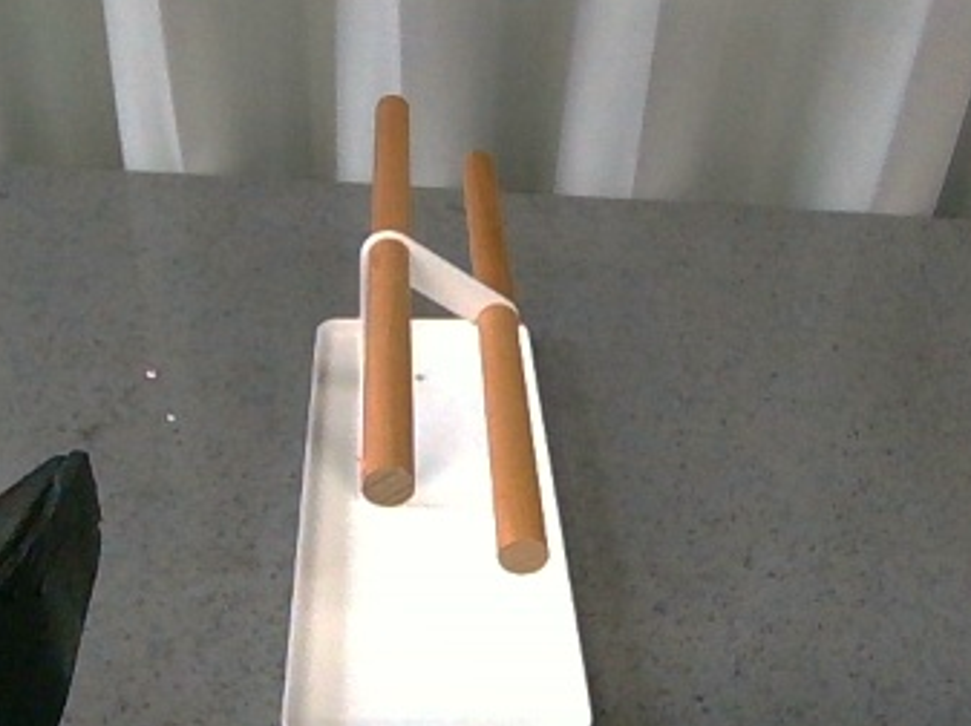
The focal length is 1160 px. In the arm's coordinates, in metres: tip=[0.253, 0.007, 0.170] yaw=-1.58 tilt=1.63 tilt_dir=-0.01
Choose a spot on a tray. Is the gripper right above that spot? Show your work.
Tray: pixel (427, 577)
Spot straight below the gripper: below the picture
Error right in the picture ≈ -0.011 m
Error up in the picture ≈ 0.274 m
Picture right, in the arm's axes = (cos(yaw), sin(yaw)) = (cos(-1.58), sin(-1.58)) = (-0.009, -1.000)
Picture up, in the arm's axes = (-sin(yaw), cos(yaw)) = (1.000, -0.009)
Move = error right * picture right + error up * picture up = -0.011 * (-0.009, -1.000) + 0.274 * (1.000, -0.009) = (0.274, 0.009) m
New position = tip + move = (0.253, 0.007) + (0.274, 0.009) = (0.527, 0.016) m
Distance to move = sqrt(0.274^2 + 0.009^2) = 0.274 m
Lined up (within 0.02 m)? 0.274 >= 0.02, so no
